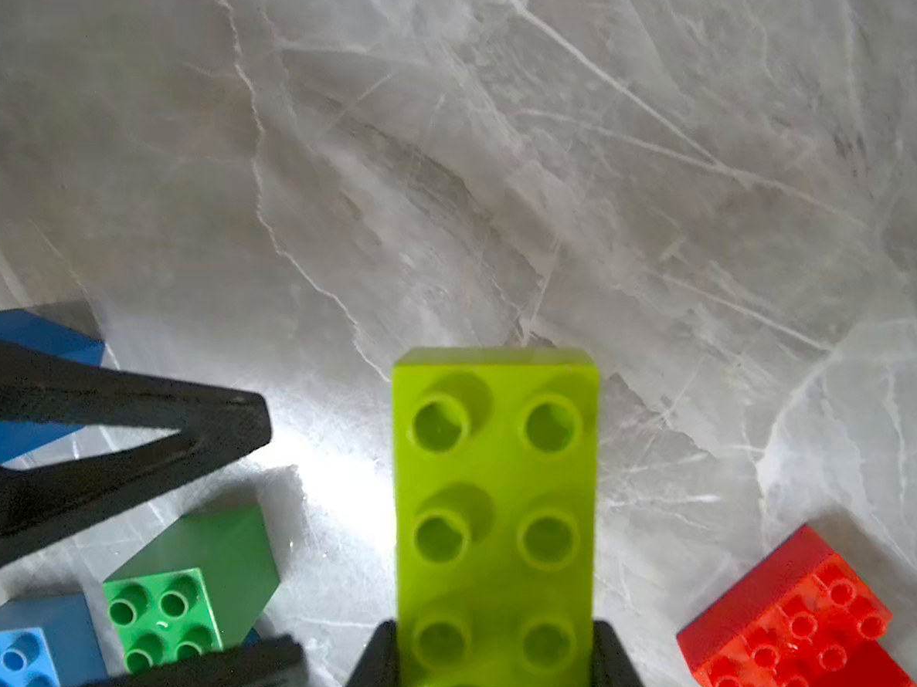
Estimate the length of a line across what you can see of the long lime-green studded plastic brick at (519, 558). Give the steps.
Real size ≈ 3.0 cm
Edge pixels: (397, 557), (591, 560)
Size in the image = √((591 − 397)² + (560 − 557)²) = 194 px
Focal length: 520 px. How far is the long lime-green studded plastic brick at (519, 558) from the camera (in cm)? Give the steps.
Distance from the camera = focal length × real size ÷ size in the image = 520 × 3.0 ÷ 194 = 8.0 cm
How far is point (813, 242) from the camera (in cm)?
17.3
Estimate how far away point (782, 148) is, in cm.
16.8
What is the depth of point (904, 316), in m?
0.177
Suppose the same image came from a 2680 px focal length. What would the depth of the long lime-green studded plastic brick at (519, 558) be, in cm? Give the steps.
Distance from the camera = focal length × real size ÷ size in the image = 2680 × 3.0 ÷ 194 = 41.4 cm
